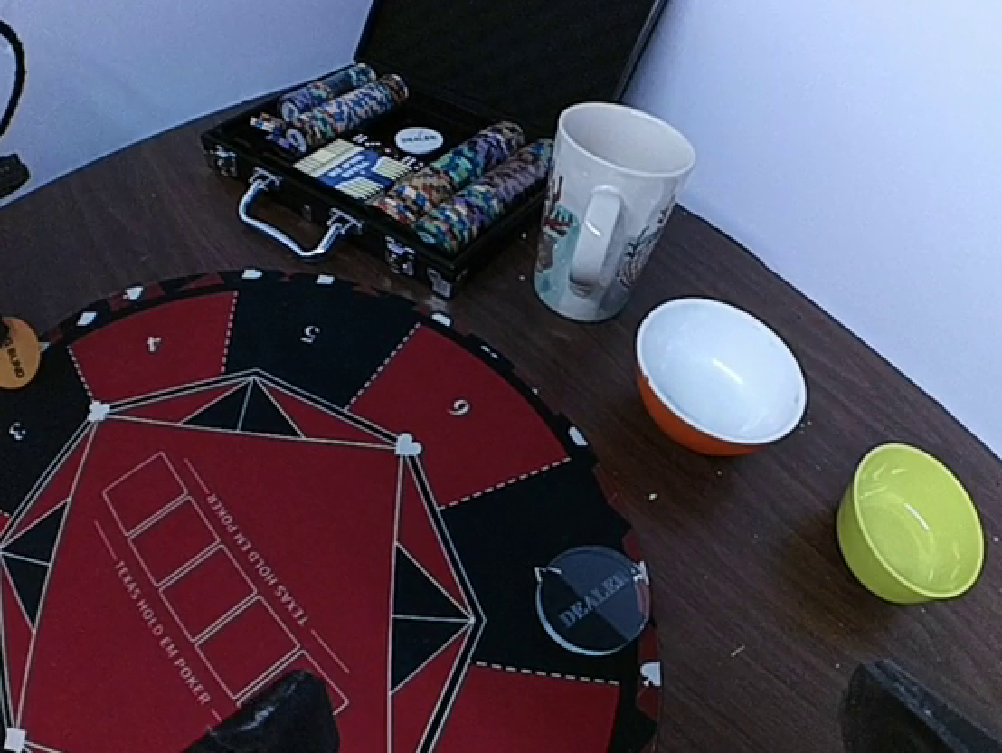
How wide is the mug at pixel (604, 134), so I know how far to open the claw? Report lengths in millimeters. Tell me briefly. To fit around the mug at pixel (604, 134), the fingers should spread 79 mm.
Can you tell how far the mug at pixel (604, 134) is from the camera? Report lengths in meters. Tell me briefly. From where the picture was taken, the mug at pixel (604, 134) is about 0.413 m away.
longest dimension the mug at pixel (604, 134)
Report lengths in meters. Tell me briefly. At full length, the mug at pixel (604, 134) measures close to 0.158 m.
